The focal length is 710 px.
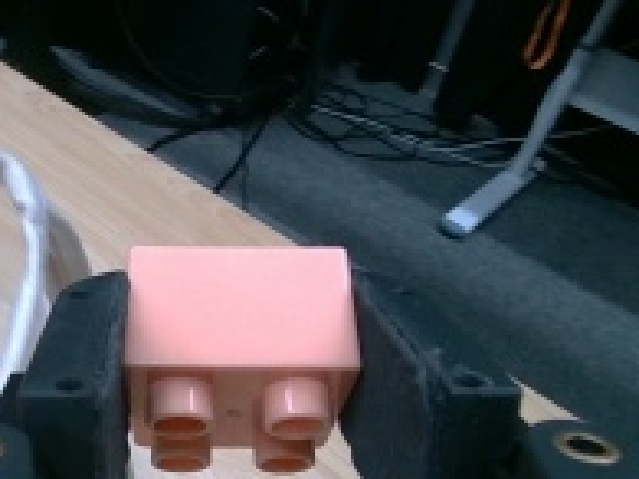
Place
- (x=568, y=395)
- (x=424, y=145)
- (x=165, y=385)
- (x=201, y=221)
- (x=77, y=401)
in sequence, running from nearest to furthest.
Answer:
(x=77, y=401)
(x=165, y=385)
(x=201, y=221)
(x=568, y=395)
(x=424, y=145)

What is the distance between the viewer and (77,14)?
1694 mm

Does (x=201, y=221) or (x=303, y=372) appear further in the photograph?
(x=201, y=221)

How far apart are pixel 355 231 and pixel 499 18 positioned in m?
0.715

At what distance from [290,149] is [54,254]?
1.716 meters

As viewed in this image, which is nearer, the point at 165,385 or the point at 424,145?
the point at 165,385

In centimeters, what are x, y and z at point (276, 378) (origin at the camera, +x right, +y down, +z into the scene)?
(-0.6, 1.8, 9.2)

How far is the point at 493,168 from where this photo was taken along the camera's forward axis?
204.5 cm

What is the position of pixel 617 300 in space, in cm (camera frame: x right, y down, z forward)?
(63.7, 13.8, 171.1)

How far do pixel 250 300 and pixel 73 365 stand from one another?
3.0 centimetres

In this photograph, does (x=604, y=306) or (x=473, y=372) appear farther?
(x=604, y=306)

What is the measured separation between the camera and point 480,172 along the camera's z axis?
79.46 inches

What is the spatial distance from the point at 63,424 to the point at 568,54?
1.949 m

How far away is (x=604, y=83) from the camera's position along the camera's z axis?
182.6 cm

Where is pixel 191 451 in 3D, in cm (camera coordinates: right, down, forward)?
(-1.7, 2.9, 9.4)

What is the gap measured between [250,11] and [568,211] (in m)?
0.947

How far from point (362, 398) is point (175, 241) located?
0.403m

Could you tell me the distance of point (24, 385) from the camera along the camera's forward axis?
6.7 cm

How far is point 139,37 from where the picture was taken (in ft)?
5.582

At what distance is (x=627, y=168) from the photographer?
205.4 centimetres

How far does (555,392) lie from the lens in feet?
4.682

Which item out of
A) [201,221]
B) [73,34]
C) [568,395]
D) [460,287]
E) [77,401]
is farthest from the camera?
[73,34]

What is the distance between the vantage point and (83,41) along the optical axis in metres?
1.743
